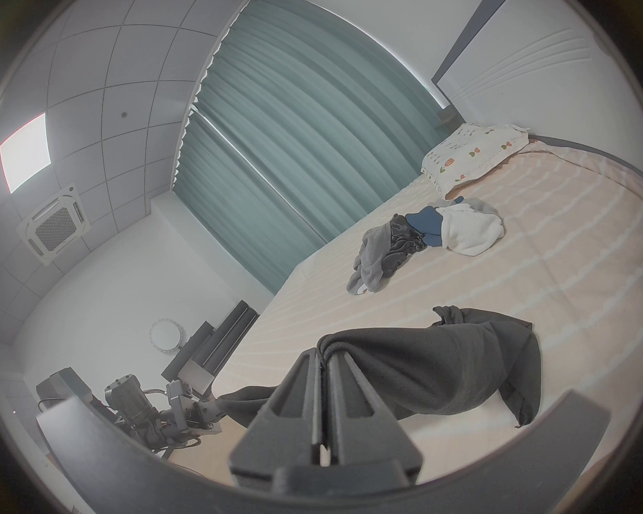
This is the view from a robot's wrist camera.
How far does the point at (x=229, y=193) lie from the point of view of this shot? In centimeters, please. About 215.4 centimeters from the camera.
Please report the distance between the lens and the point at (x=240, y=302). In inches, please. Maybe 107.5 inches.
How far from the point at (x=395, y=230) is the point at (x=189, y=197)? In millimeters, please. My estimate is 3284 millimeters.
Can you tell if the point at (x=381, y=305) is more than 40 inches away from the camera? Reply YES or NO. NO.
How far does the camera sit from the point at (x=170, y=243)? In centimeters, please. Looks like 254.3 centimeters.
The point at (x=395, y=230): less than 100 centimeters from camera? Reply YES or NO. YES.
